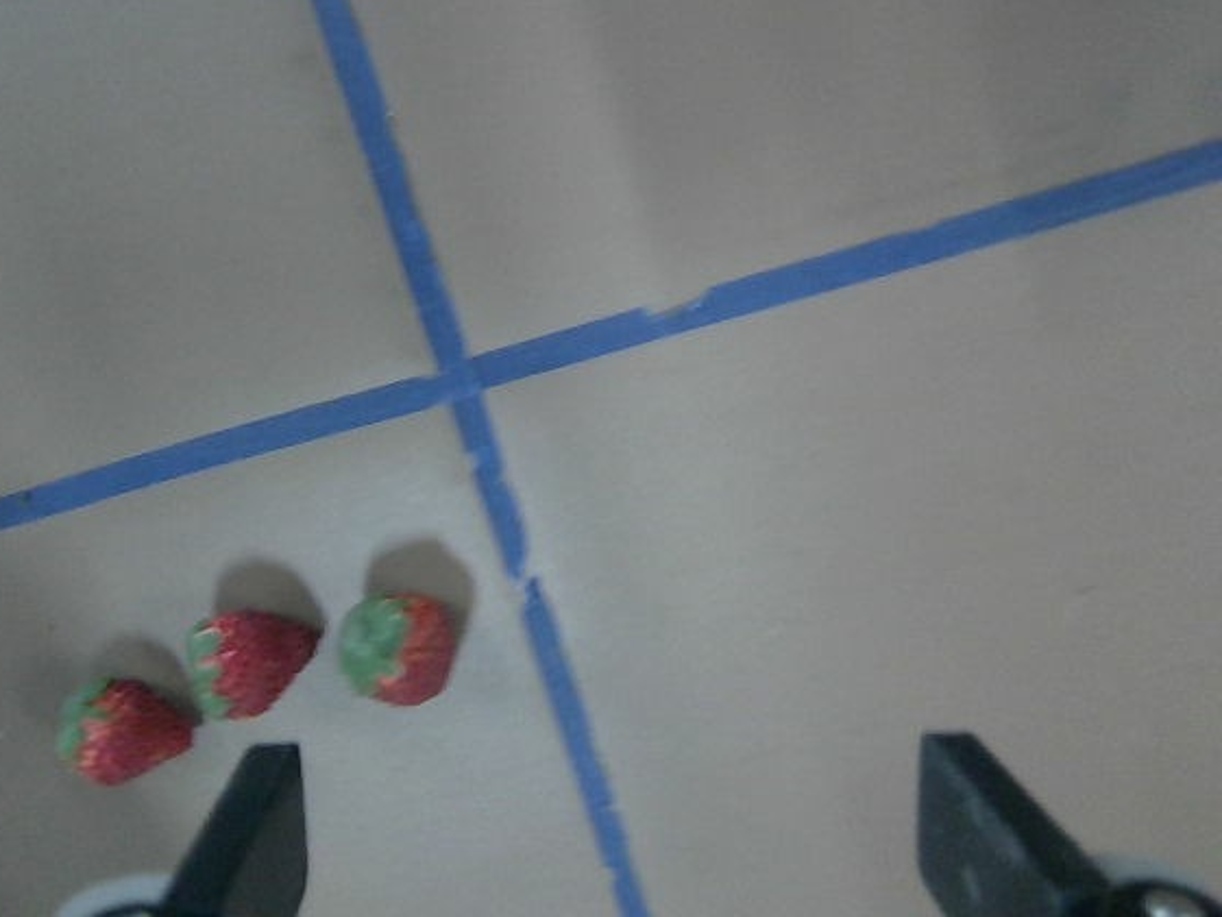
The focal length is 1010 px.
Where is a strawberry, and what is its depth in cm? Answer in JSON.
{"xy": [120, 730], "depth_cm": 30.0}
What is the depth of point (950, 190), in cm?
25.0
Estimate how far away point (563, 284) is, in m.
0.267
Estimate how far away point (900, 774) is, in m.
0.303
